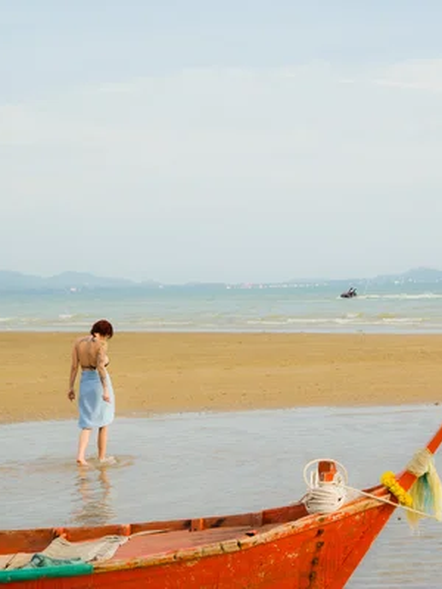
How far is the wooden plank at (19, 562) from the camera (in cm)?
635.2
